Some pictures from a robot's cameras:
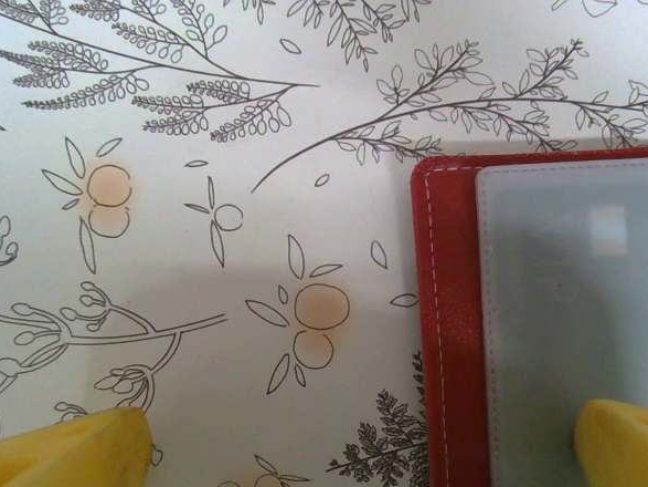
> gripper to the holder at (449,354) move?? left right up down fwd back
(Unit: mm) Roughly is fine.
Right: 19 millimeters; up: 14 millimeters; forward: 6 millimeters.
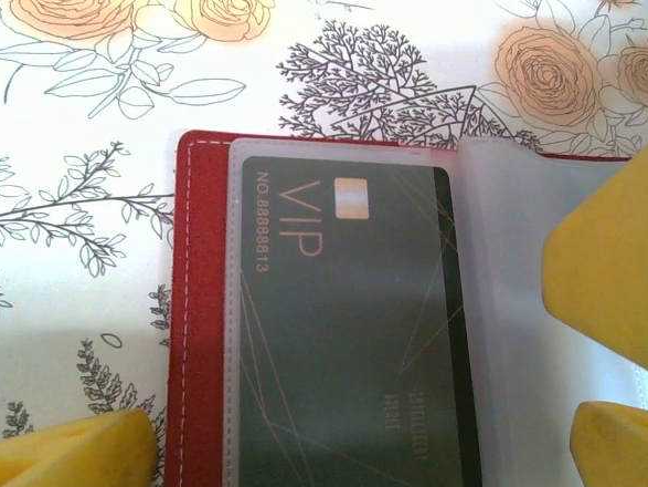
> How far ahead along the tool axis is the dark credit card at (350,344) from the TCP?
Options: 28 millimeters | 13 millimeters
13 millimeters
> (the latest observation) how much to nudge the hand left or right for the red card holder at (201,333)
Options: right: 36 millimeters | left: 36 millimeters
left: 36 millimeters
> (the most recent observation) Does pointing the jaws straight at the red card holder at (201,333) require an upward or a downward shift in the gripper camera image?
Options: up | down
up
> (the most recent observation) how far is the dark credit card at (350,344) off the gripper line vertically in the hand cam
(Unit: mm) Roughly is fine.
Up: 12 millimeters.
